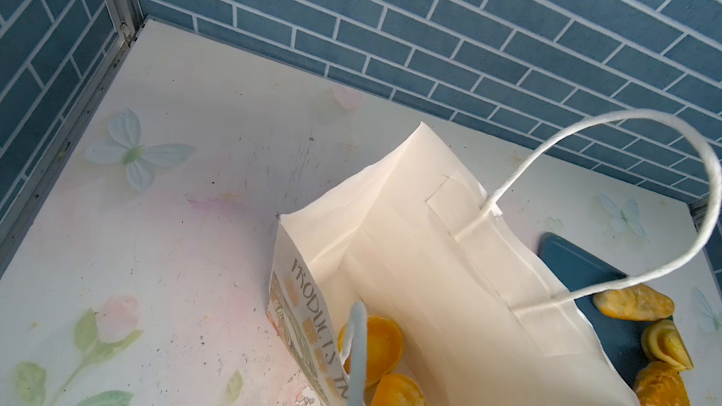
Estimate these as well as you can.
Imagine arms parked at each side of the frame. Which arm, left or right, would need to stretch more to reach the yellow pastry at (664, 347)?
Left
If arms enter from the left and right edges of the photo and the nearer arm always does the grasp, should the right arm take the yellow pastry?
Yes
